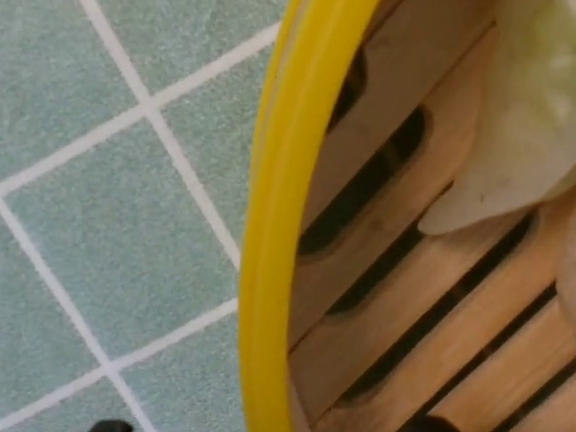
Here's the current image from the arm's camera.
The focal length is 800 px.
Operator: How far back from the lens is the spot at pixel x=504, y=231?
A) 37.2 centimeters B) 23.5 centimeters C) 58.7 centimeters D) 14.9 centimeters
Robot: D) 14.9 centimeters
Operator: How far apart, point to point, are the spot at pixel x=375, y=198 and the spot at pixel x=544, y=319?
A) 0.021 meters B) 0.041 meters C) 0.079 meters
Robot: B) 0.041 meters
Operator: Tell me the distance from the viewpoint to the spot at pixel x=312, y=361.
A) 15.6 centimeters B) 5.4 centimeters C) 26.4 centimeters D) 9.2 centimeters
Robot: A) 15.6 centimeters
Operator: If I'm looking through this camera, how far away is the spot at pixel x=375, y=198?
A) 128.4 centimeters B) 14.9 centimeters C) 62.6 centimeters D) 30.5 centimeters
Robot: B) 14.9 centimeters
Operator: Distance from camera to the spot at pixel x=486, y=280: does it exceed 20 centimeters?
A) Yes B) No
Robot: B) No
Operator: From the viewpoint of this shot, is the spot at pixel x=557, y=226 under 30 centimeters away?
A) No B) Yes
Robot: B) Yes
